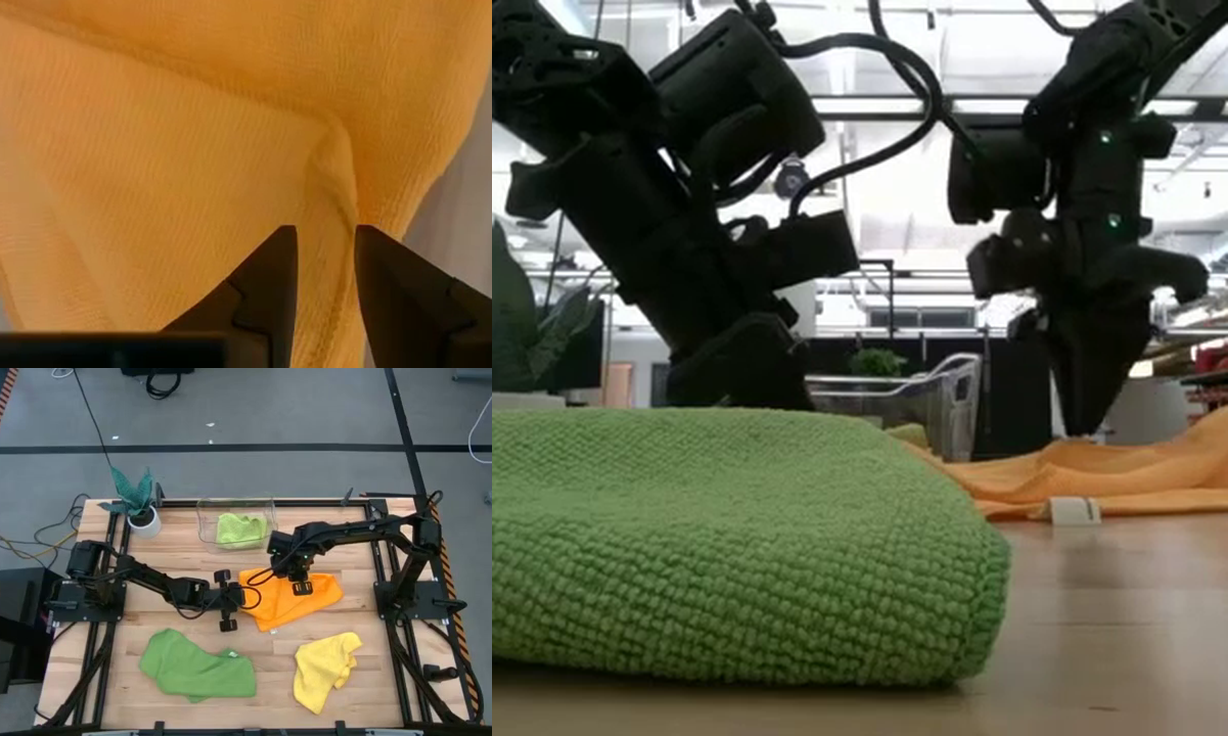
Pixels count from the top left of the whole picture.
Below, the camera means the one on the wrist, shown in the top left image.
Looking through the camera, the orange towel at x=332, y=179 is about fourteen centimetres away.
